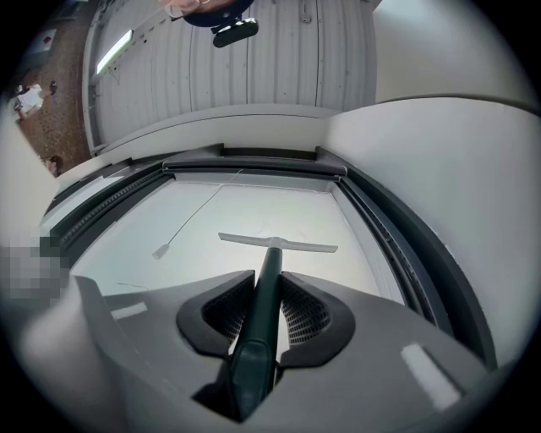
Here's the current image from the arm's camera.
[request] Relative to the camera, is point (164, 266) nearer than point (262, 152)?
[reply] yes
[request] If I drew a straight line from point (164, 266) to point (374, 263), how long would it be?
[reply] Point (164, 266) and point (374, 263) sit about 40.5 cm from each other.
[request] Who is nearer to the camera, point (263, 107) or point (235, 312)?
[reply] In this photo, of point (263, 107) and point (235, 312), the one closer to the camera is point (235, 312).
[request] Is point (203, 140) less than 58 cm from the camera?
[reply] no
[request] From the camera, how far is point (374, 263)?
[reply] The camera is separated from point (374, 263) by 19.8 cm.
[request] Work out how far point (196, 248) is from the camera's viewpoint.
[reply] From the viewpoint of this photo, point (196, 248) is 24.2 cm away.
